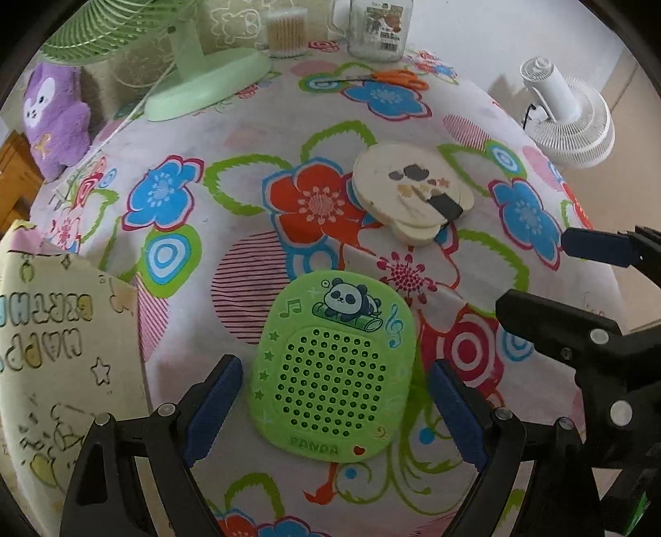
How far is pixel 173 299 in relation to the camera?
0.408 feet

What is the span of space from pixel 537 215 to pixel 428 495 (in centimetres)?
21.5

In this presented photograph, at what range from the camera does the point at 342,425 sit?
101 mm

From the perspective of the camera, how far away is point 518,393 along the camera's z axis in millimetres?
111

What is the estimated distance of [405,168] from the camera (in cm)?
14.8

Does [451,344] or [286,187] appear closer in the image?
[451,344]

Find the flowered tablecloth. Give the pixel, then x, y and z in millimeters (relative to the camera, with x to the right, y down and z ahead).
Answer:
(248,231), at (-49, -33, 138)

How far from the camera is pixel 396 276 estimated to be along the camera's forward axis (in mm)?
131

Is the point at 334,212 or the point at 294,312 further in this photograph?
the point at 334,212

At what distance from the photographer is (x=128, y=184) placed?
155 mm

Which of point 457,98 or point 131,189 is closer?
point 131,189

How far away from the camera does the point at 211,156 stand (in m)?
0.16

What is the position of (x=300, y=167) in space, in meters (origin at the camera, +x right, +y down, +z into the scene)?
(-0.022, -0.081, 0.155)

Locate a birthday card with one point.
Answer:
(53, 355)

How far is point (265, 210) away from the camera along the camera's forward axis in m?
0.14

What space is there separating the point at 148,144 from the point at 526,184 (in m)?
0.36

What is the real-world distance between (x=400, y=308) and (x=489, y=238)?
0.278 feet

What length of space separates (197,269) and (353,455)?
0.13m

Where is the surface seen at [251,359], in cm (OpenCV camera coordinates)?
(-4.0, 3.5, 11.6)

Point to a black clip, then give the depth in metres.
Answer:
(446,205), 0.139 metres

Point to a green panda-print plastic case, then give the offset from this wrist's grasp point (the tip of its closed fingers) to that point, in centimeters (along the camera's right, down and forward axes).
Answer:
(336, 366), offset (0.2, 0.0, -2.1)
